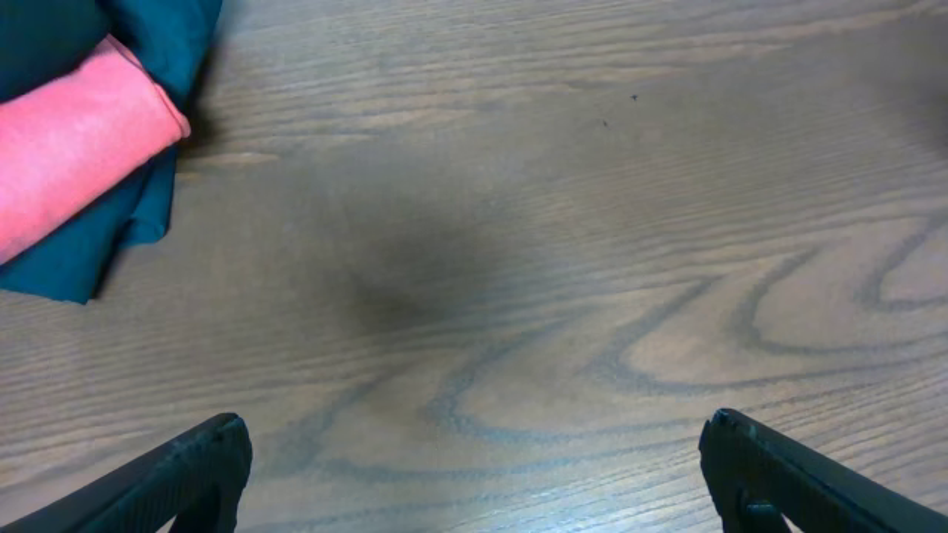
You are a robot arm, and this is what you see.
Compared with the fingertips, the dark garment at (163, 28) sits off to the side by 22.4 cm to the left.
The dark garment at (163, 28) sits 33.9 cm from the camera.
